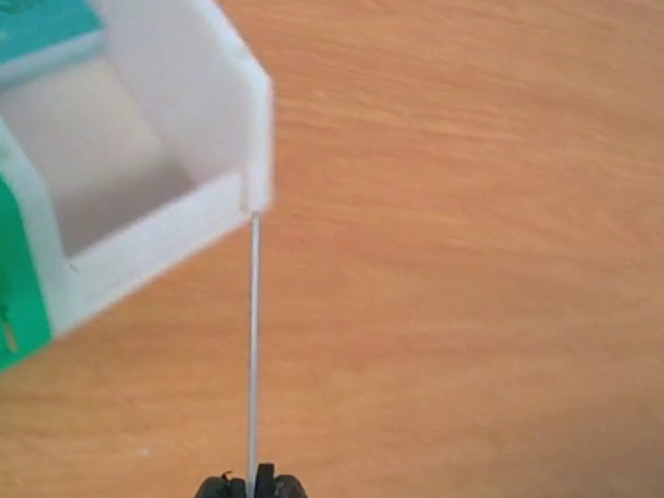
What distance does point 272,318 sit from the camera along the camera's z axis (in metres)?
0.345

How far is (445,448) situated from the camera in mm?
374

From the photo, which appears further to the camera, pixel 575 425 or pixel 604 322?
pixel 604 322

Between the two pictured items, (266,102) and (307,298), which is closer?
(266,102)

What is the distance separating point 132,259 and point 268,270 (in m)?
0.093

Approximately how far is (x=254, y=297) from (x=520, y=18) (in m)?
0.345

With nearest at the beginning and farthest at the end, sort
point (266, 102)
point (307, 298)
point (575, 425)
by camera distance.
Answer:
point (266, 102) → point (307, 298) → point (575, 425)

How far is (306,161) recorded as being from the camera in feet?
1.285

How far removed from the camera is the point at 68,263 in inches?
9.58

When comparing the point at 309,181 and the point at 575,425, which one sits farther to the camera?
the point at 575,425

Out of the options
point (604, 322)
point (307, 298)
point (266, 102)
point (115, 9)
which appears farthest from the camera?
point (604, 322)

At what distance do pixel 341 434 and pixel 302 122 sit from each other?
0.572ft

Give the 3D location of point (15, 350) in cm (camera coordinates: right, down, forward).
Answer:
(-11.5, 3.7, 24.1)

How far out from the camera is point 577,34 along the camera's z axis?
58.9 cm

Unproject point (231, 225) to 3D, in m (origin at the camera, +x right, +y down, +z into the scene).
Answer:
(-0.046, -0.010, 0.314)

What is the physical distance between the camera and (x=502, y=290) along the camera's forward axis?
0.439 m

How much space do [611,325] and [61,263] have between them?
1.216 feet

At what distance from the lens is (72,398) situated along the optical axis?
27.9cm

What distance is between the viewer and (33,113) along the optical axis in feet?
1.020

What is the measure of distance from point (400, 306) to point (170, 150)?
0.494ft

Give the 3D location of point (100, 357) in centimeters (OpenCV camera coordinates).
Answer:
(-10.0, 4.7, 29.2)

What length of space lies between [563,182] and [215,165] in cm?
28.1

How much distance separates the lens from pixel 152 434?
0.292 metres
